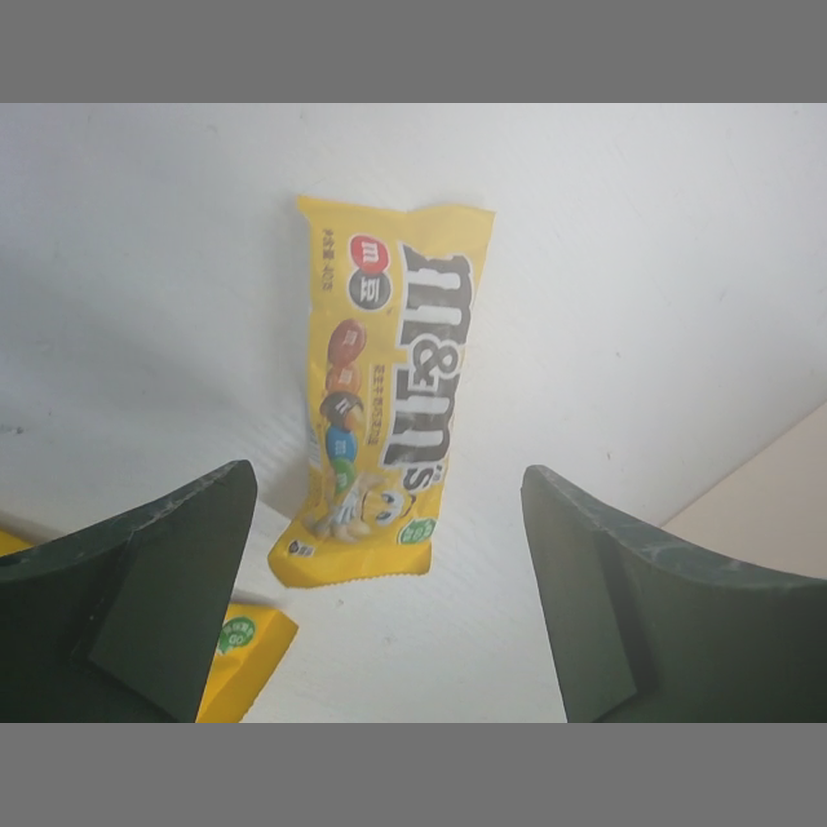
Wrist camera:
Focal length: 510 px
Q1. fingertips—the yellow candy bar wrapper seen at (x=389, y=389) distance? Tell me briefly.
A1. roughly 0.028 m

